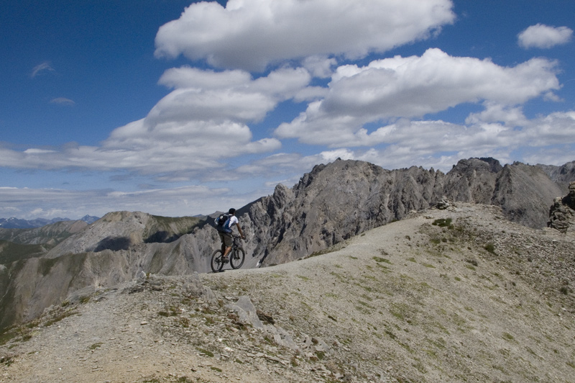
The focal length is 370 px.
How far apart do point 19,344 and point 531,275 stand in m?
44.3

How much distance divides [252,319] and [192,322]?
115 inches

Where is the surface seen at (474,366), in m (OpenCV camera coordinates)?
(11.09, 10.41, 21.98)

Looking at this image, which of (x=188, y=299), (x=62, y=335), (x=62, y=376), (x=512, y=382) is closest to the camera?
(x=62, y=376)

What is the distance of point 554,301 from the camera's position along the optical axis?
3622cm

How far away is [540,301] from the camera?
118 ft

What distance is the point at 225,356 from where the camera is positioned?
13.6 m

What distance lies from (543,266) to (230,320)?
38959mm

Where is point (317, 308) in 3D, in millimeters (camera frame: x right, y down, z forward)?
(1810, 7088, 22438)

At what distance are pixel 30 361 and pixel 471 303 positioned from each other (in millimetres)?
31800

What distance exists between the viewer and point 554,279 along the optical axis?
3856 cm

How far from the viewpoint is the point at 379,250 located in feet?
131

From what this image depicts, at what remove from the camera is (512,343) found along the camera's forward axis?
27078 mm

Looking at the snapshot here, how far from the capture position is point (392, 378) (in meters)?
17.3

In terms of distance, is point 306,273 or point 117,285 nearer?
point 117,285

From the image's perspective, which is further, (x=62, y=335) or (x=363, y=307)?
(x=363, y=307)

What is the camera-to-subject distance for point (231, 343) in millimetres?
14562

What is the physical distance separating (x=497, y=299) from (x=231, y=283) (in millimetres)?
26195

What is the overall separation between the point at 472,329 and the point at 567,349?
9.30m

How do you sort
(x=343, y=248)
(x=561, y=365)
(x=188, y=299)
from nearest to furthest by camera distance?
(x=188, y=299), (x=561, y=365), (x=343, y=248)

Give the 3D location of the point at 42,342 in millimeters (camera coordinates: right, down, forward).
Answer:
(-9418, 5778, 14188)

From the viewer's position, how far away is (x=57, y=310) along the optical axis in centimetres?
1780
